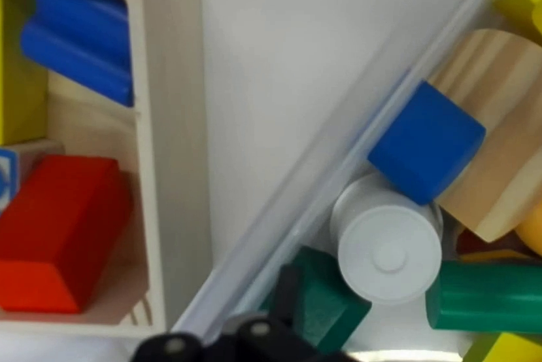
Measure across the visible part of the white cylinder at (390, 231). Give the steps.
Physical size ≈ 4.0 cm
Endpoints: (356, 292), (409, 198)
Apparent size = √((409 − 356)² + (292 − 198)²) = 108 px
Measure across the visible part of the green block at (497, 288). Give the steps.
Physical size ≈ 2.9 cm
Endpoints: (496, 331), (498, 263)
Apparent size = √((498 − 496)² + (331 − 263)²) = 68 px
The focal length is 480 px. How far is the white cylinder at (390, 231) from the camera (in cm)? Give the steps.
Depth = focal length × physical size / apparent size = 480 × 4.0 / 108 = 17.8 cm
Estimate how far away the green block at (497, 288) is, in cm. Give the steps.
Depth = focal length × physical size / apparent size = 480 × 2.9 / 68 = 20.5 cm
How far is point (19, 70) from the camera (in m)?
0.19
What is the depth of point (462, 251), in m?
0.22
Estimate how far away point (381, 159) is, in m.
0.18
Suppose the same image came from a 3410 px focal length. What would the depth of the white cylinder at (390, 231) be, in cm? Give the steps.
Depth = focal length × physical size / apparent size = 3410 × 4.0 / 108 = 126.3 cm
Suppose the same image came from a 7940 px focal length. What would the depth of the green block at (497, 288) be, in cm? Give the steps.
Depth = focal length × physical size / apparent size = 7940 × 2.9 / 68 = 338.6 cm
